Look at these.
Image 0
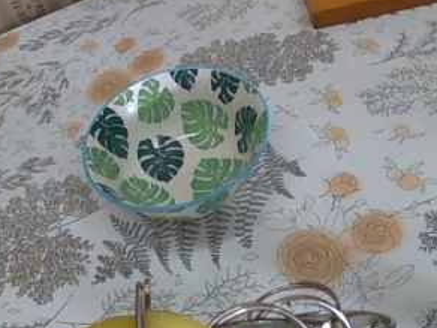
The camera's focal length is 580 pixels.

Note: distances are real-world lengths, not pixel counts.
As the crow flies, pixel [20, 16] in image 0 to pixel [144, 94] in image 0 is 277 millimeters.
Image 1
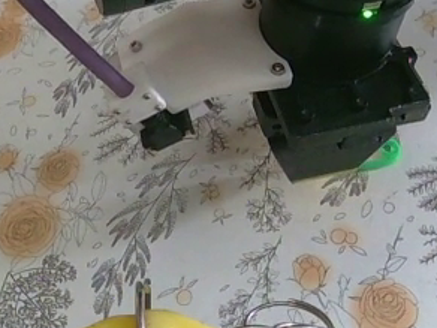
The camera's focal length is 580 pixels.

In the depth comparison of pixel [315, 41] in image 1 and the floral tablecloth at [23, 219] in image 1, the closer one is pixel [315, 41] in image 1.
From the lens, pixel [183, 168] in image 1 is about 351 millimeters away.
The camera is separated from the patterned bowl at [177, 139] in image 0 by 428 millimeters.
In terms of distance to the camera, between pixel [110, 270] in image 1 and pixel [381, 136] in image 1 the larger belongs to pixel [110, 270] in image 1.
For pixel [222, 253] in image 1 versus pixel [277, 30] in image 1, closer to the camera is pixel [277, 30] in image 1.
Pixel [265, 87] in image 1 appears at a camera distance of 248 millimeters.
